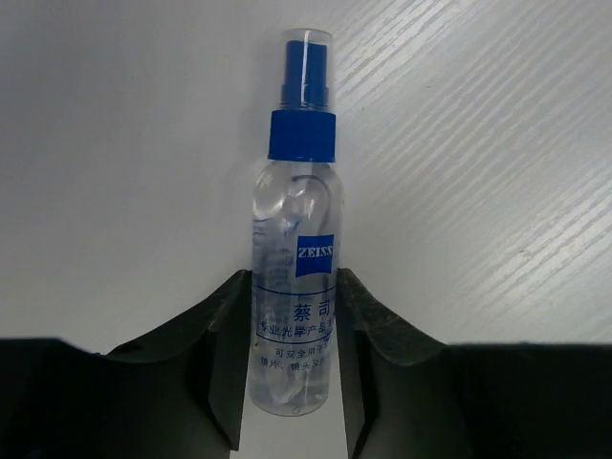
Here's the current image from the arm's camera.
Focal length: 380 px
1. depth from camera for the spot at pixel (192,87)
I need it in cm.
14.1 centimeters
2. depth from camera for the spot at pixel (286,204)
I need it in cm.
12.3 centimeters
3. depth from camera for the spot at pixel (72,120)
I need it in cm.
14.9 centimeters
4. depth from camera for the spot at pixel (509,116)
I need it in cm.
13.2 centimeters
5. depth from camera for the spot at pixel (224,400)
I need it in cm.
9.4 centimeters
